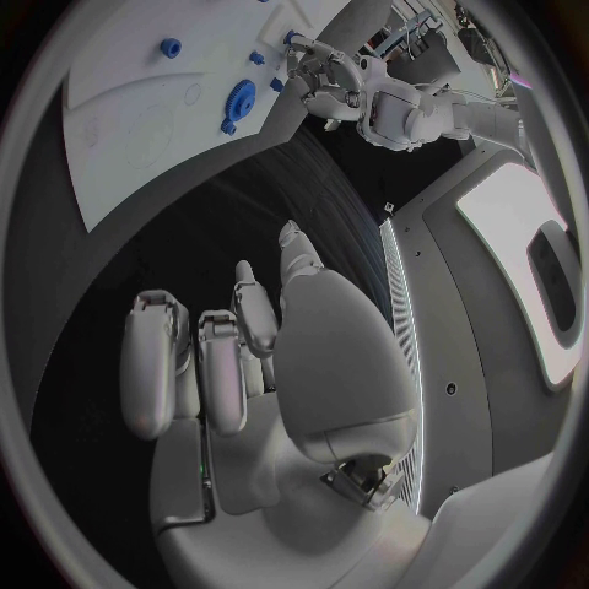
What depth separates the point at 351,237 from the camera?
141.3 cm

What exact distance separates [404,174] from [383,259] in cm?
140.8

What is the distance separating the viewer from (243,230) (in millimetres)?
591

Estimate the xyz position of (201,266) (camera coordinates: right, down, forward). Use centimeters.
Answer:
(-26.2, -6.7, 44.9)

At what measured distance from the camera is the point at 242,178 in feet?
2.177

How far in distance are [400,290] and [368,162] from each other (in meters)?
1.784

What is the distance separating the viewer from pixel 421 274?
61.69 inches

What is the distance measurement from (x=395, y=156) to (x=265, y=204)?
2.778 m

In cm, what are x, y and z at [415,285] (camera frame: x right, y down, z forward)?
(145.1, -8.8, 158.4)

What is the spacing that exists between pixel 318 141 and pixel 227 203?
7.423 ft

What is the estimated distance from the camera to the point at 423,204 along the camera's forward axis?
2.020 metres

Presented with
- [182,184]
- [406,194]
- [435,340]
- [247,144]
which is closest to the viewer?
[182,184]

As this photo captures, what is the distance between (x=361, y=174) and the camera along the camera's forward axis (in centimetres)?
235.9

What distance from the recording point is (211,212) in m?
0.513

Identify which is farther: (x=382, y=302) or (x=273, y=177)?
(x=382, y=302)

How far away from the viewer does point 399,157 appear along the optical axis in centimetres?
205.9

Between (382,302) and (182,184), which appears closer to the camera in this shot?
(182,184)

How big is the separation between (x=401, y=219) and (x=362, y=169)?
954 mm

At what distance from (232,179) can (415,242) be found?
93.06 inches

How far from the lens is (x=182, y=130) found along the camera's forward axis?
14.2cm

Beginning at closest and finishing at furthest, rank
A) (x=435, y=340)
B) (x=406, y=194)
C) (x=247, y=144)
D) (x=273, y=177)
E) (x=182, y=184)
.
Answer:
1. (x=182, y=184)
2. (x=247, y=144)
3. (x=273, y=177)
4. (x=435, y=340)
5. (x=406, y=194)

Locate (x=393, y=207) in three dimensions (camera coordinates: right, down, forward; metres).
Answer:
(1.906, -1.281, 2.534)

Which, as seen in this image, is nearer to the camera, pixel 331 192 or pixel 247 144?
pixel 247 144
